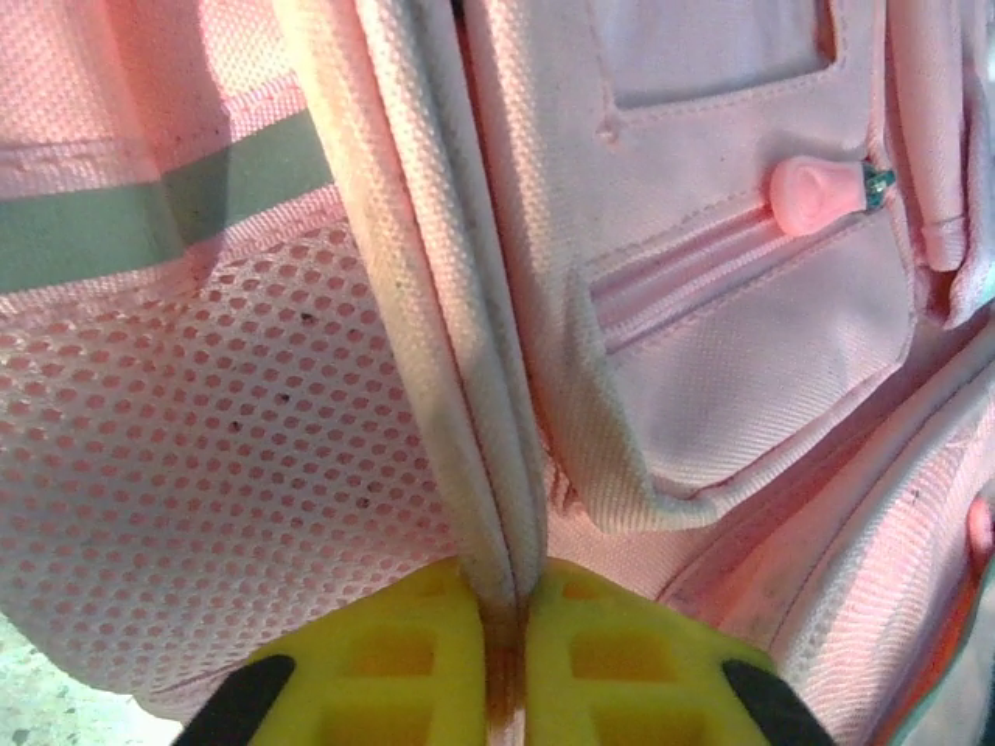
<question>You're trying to reach the pocket @ column 751, row 334. Move left or right?</question>
<answer>right</answer>
<question>In 3D, how far are the fingertips from the bag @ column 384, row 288?</question>
<answer>2 in</answer>
<question>In the picture from the camera on the wrist, what's the up/down difference between the pocket @ column 751, row 334 and the gripper's direction line?</question>
<answer>up by 1 in</answer>
<question>if the hand moves 0.7 in straight ahead, does it still fall short of the pocket @ column 751, row 334</question>
<answer>yes</answer>
